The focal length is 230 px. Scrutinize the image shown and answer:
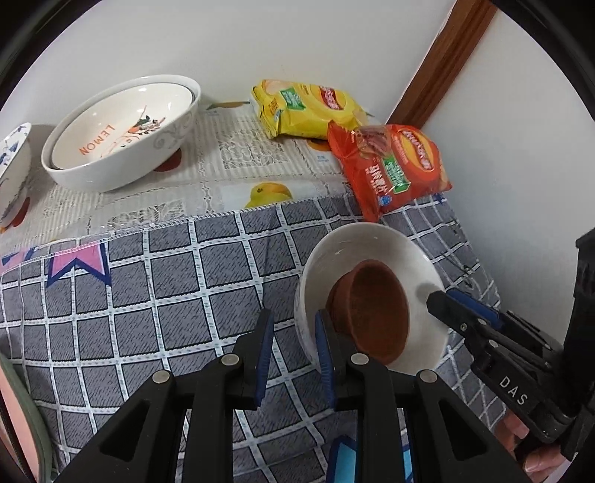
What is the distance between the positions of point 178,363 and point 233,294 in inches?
2.71

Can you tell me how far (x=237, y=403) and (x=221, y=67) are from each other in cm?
38.0

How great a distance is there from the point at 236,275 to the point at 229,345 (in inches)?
2.17

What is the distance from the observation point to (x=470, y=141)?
1.042 ft

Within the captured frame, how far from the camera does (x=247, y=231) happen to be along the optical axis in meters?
0.19

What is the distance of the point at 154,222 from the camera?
0.17 m

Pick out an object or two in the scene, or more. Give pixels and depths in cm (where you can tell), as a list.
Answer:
- pink plate (14, 408)
- blue-patterned bowl (13, 167)
- larger white bowl (118, 129): 20.0 cm
- small brown bowl (372, 311): 15.5 cm

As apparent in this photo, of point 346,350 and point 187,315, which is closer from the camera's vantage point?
point 346,350

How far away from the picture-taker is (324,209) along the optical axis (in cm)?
22.4

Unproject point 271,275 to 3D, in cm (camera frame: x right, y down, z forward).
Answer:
(-1.8, 1.4, 18.4)

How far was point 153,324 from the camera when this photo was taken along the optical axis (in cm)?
14.4

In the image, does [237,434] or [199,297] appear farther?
[199,297]

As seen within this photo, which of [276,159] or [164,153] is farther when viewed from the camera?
[276,159]

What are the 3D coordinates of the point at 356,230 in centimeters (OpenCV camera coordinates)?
(4.4, -2.0, 15.8)

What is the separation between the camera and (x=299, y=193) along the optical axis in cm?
22.5

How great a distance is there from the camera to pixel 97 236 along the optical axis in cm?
14.8

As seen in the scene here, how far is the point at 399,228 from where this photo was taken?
0.26m

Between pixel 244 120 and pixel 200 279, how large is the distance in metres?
0.24
